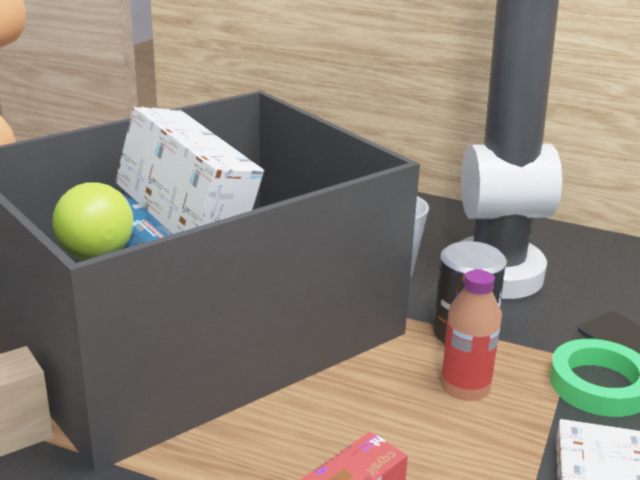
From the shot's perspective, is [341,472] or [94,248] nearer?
[341,472]

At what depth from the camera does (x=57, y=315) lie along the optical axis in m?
0.795

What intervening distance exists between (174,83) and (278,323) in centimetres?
74.5

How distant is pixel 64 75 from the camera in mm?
2656

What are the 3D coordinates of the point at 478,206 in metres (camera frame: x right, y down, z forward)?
(0.194, -0.041, 1.083)

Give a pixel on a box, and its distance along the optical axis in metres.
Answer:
(184,171), 0.912 metres

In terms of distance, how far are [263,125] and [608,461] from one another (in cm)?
60.0

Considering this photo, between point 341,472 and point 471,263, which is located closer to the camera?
point 341,472

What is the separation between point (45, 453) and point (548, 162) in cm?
66.2

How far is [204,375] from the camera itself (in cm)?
87.6

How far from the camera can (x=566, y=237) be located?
129.4 cm

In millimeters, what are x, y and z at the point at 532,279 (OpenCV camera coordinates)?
(271, 50, 1128)

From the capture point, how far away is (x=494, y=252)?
1.013m

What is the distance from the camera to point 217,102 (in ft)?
3.662

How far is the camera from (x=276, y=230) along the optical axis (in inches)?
33.90

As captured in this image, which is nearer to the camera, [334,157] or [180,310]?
[180,310]

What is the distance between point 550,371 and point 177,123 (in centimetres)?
49.8

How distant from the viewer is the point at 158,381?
0.841 m
